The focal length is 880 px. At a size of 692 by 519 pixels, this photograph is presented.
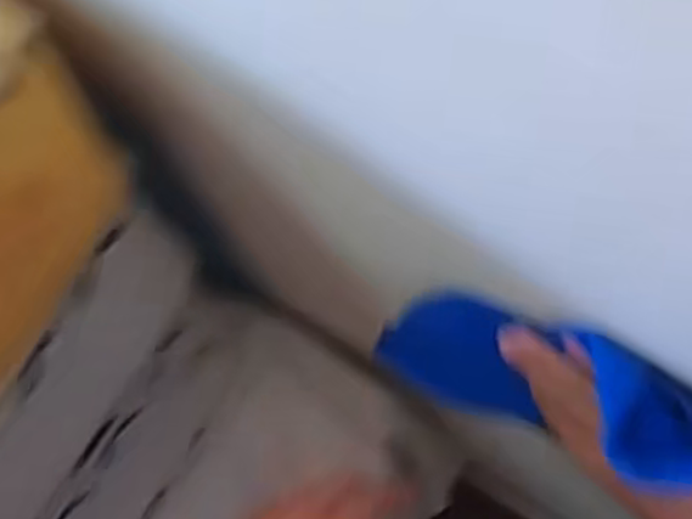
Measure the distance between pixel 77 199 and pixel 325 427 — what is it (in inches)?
21.51

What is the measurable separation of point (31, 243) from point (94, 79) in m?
0.113

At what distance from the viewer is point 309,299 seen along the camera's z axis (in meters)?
1.020

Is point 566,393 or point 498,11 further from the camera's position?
point 498,11

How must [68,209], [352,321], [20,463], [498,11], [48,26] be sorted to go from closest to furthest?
[48,26], [68,209], [20,463], [352,321], [498,11]

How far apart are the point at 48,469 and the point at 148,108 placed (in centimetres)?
33.2

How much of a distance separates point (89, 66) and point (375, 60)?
74.1 centimetres

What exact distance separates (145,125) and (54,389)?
213 millimetres

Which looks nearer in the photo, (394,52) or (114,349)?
(114,349)

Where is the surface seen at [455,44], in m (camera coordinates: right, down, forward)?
(0.159, -0.312, 1.270)

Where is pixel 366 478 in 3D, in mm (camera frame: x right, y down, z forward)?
(25, 261, 1053)

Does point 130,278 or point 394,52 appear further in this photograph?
point 394,52

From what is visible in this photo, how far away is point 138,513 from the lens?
3.393 ft

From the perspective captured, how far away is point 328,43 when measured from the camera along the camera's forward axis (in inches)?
48.93

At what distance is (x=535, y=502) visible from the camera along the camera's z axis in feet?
4.239

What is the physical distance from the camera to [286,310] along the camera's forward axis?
1037 mm

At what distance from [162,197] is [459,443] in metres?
0.710

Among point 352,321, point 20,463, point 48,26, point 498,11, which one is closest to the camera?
point 48,26

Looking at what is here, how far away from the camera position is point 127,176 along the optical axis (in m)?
0.645

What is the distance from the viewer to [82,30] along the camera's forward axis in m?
0.555

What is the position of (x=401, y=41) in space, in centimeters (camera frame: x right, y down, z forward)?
(8.1, -31.3, 126.4)

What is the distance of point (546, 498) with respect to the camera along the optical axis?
50.37 inches

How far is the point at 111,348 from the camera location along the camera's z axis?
743 mm
